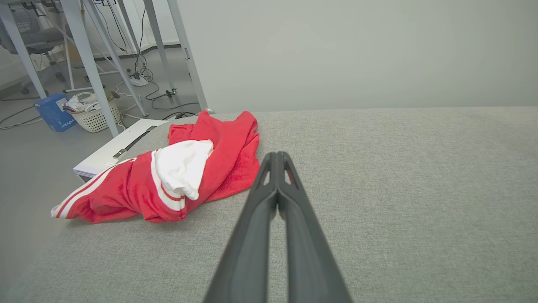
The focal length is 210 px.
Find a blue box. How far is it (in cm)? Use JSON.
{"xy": [56, 117], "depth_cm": 117.9}
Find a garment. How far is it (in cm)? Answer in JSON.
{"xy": [143, 186], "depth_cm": 24.2}
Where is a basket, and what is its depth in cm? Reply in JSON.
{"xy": [90, 119], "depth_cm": 112.5}
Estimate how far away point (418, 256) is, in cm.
19.6
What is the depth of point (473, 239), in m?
0.200
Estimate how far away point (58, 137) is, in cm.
120.1
